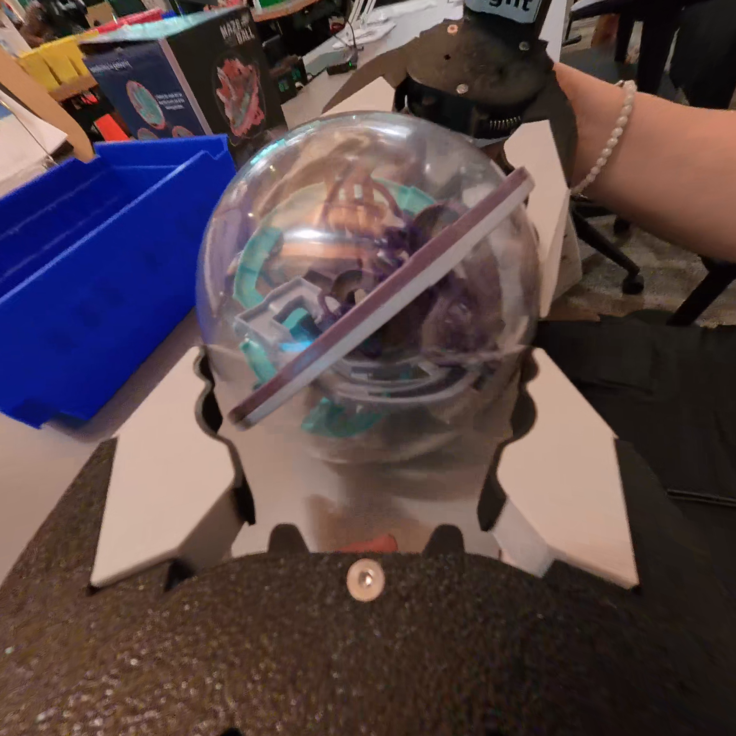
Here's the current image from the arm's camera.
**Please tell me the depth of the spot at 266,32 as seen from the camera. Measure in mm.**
2600 mm.

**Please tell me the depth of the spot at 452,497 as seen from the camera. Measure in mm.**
175 mm.

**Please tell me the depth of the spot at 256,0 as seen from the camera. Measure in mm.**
2694 mm.

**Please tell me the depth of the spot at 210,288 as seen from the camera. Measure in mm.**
113 mm.

